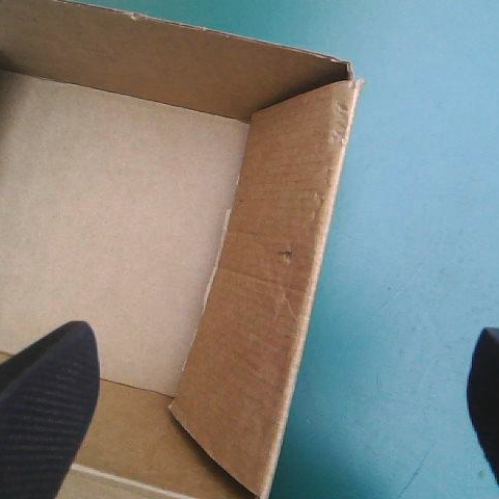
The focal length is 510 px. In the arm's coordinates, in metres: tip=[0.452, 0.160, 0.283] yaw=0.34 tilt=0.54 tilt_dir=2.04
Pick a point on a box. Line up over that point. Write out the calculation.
Box: pixel (148, 198)
Going straight down, the gripper lands at: (296, 342)
Offset right in the image ≈ -0.098 m
Offset up in the image ≈ 0.081 m
Image right, in the arm's axes = (cos(yaw), sin(yaw)) = (cos(0.34), sin(0.34)) = (0.943, 0.333)
Image up, in the arm's axes = (-sin(yaw), cos(yaw)) = (-0.333, 0.943)
Move = offset right · image right + offset up · image up = -0.098 · (0.943, 0.333) + 0.081 · (-0.333, 0.943) = (-0.119, 0.044) m
Goal = tip + move = (0.452, 0.160) + (-0.119, 0.044) = (0.333, 0.204) m
Distance to move = √((-0.119)² + 0.044²) = 0.127 m
Lined up before moving (within 0.02 m)? 0.127 ≥ 0.02, so no
